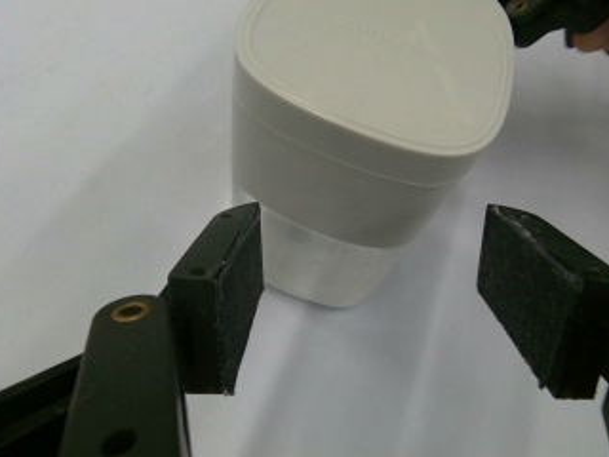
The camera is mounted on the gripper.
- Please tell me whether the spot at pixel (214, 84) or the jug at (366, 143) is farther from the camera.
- the spot at pixel (214, 84)
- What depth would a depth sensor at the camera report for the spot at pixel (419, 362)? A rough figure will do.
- 18 cm
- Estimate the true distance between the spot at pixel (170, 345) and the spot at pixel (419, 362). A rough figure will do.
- 15 cm
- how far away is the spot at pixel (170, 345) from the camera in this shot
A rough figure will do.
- 6 cm
